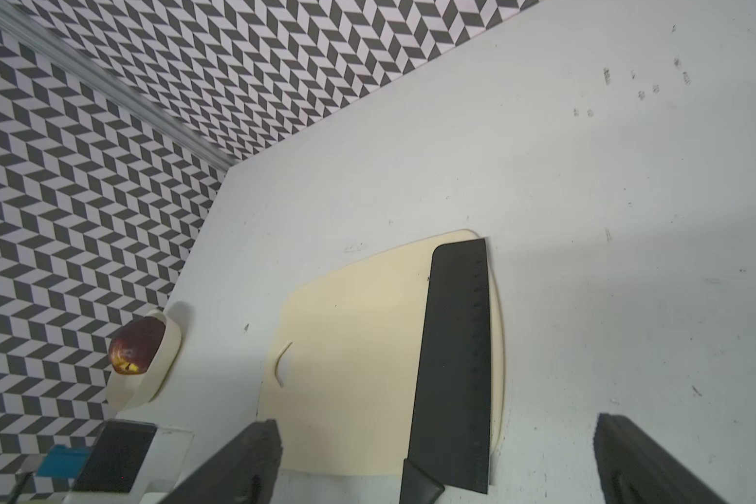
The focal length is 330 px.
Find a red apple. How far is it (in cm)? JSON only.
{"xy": [133, 345], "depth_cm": 51.5}
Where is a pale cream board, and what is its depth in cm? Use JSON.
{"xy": [351, 326], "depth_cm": 33.0}
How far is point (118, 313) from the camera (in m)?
0.653
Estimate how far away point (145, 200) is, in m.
0.711
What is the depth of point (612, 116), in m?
0.279
